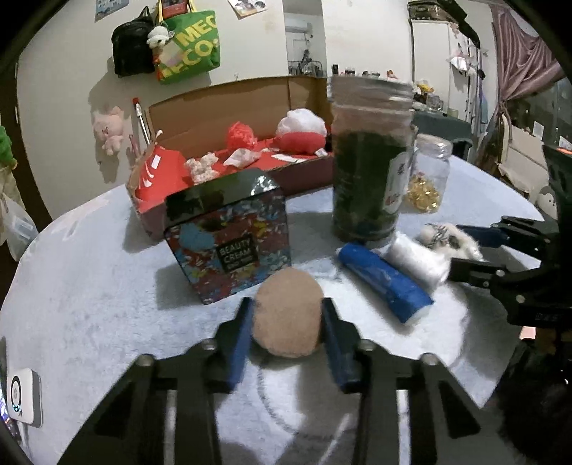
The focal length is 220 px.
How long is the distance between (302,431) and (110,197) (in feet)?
1.46

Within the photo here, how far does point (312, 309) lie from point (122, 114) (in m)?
1.32

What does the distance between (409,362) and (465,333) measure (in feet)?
0.24

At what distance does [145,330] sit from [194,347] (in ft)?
0.25

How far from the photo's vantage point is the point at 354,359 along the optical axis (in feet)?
0.24

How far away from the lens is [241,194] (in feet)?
0.37

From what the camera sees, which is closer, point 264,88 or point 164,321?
point 164,321

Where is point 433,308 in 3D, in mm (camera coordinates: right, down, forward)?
(97, 40, 118)

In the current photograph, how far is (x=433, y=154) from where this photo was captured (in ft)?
0.53

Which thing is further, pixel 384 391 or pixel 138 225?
pixel 138 225

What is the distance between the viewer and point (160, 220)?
0.579 feet

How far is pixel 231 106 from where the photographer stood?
0.35 meters

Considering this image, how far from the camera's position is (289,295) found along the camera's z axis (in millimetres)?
114

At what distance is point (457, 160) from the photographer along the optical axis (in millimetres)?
339

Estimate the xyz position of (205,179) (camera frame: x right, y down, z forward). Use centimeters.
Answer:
(-10.4, -8.7, 25.7)

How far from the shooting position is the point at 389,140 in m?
0.11

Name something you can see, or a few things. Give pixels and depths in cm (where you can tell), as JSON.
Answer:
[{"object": "green jar", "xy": [365, 179], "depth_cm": 13.2}, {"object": "cardboard box", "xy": [229, 104], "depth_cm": 34.5}, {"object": "table", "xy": [89, 286]}]

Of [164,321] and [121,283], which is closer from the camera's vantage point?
[164,321]
